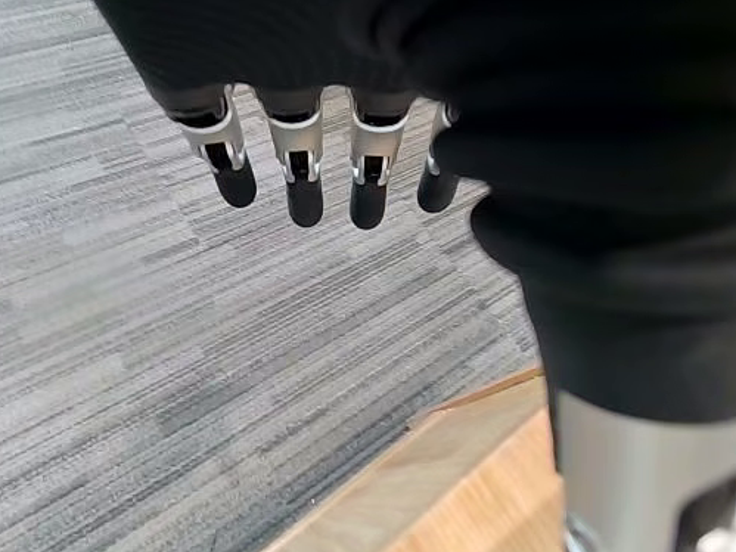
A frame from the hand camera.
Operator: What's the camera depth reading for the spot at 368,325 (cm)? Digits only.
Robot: 67.3
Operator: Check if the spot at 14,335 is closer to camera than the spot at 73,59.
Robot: Yes.
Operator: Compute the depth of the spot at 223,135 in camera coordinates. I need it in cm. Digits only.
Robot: 13.7
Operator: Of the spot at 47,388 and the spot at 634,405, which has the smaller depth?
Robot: spot at 634,405
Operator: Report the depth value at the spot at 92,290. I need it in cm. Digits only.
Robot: 57.6
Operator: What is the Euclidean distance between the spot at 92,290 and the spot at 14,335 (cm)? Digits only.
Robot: 9.7
